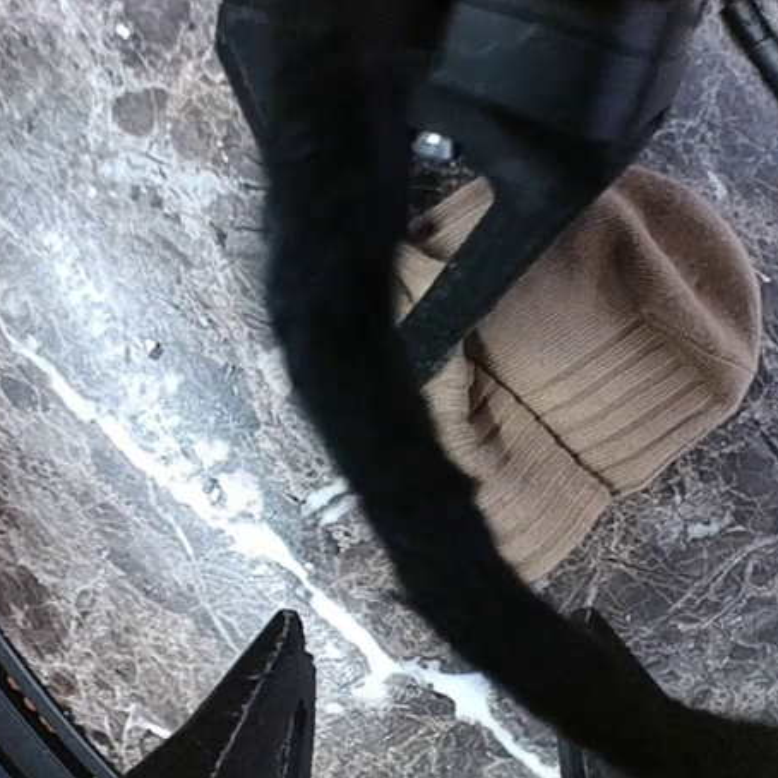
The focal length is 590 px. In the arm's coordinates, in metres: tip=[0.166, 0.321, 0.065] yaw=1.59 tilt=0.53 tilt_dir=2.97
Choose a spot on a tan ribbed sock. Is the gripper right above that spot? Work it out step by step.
Tan ribbed sock: pixel (616, 355)
Where the gripper would land: (411, 582)
Error right in the picture ≈ 0.049 m
Error up in the picture ≈ 0.058 m
Picture right, in the arm's axes = (cos(yaw), sin(yaw)) = (cos(1.59), sin(1.59)) = (-0.019, 1.000)
Picture up, in the arm's axes = (-sin(yaw), cos(yaw)) = (-1.000, -0.019)
Move = error right × picture right + error up × picture up = 0.049 × (-0.019, 1.000) + 0.058 × (-1.000, -0.019) = (-0.059, 0.048) m
Goal = tip + move = (0.166, 0.321) + (-0.059, 0.048) = (0.107, 0.369) m
Length of the move = √((-0.059)² + 0.048²) = 0.076 m
Lined up (within 0.02 m)? 0.076 ≥ 0.02, so no
